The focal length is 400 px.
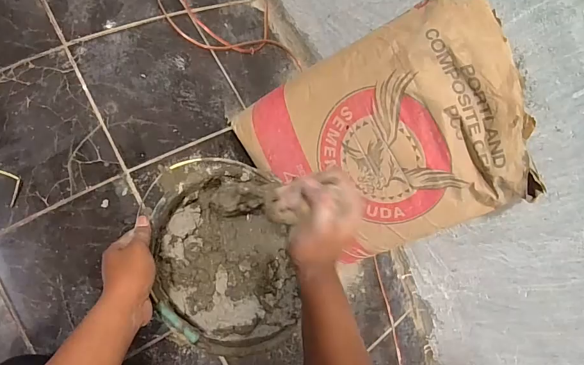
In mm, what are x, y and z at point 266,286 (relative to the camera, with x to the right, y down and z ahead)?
(-38, 168, 628)

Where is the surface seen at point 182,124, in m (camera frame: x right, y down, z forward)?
(-0.221, -0.122, 0.786)

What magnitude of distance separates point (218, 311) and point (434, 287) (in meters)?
0.624

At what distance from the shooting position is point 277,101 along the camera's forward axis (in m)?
0.729

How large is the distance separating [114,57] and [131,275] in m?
0.543

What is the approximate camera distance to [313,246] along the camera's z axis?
1.334ft

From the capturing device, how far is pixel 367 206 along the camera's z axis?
0.667 m

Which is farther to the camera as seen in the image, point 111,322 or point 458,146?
point 458,146

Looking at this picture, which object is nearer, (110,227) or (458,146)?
(458,146)

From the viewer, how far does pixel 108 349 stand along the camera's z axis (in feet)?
1.100

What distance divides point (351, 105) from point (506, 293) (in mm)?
563

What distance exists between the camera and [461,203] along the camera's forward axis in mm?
622

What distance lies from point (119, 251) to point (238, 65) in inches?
23.45

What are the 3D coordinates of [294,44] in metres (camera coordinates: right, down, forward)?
(0.021, -0.356, 0.985)

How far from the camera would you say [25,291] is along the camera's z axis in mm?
550

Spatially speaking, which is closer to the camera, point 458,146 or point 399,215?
point 458,146

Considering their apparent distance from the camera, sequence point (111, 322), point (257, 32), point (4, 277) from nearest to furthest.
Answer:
point (111, 322) → point (4, 277) → point (257, 32)

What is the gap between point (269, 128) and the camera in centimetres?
73.9

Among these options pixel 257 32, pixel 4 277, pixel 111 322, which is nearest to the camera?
pixel 111 322

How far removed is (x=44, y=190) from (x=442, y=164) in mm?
675

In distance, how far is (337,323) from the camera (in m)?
0.418

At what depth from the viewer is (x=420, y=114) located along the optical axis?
56.7 centimetres

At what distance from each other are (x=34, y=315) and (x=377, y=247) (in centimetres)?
64.2
